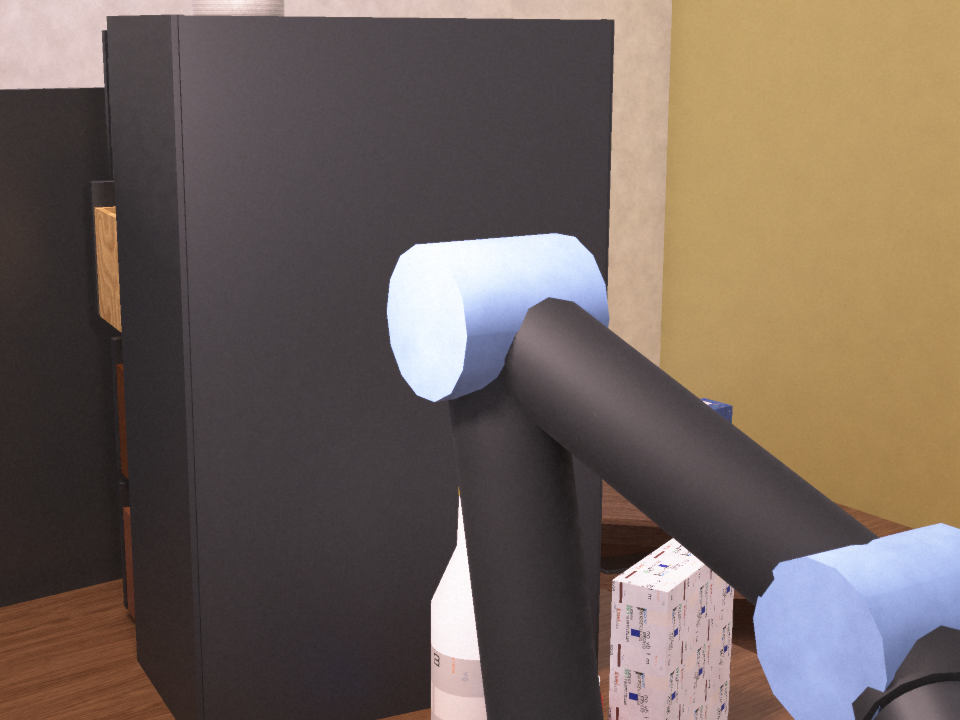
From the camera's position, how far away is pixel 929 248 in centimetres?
462.6

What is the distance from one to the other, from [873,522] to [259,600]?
150.45 inches

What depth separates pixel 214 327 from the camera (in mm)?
1300

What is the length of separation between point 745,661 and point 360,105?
0.735 m

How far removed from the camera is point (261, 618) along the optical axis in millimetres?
1377

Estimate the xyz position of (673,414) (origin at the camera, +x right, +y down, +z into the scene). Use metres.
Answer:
(0.124, 0.035, 0.943)

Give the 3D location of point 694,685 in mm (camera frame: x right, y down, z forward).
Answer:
(199, 301, 1362)

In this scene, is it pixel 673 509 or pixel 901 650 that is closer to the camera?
pixel 901 650

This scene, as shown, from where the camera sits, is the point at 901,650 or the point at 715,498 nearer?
the point at 901,650

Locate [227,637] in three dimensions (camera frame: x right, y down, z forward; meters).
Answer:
(-0.234, 0.257, 1.366)

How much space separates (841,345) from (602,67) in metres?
3.717

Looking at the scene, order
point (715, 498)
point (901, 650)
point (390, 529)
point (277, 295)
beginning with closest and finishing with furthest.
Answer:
point (901, 650)
point (715, 498)
point (277, 295)
point (390, 529)

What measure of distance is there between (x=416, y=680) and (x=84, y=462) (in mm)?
581

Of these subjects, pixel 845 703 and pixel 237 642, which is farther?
pixel 237 642

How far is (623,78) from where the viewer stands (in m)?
5.355

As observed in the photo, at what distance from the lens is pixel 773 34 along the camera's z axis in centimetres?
504.3

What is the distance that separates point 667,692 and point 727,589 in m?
0.144

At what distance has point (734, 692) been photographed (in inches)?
59.89

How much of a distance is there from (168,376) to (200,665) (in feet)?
0.884

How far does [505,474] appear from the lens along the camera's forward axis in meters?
1.004

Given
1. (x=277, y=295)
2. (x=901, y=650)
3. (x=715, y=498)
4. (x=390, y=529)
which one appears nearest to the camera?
(x=901, y=650)

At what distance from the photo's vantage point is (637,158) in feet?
17.928

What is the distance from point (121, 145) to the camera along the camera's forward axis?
1434 mm
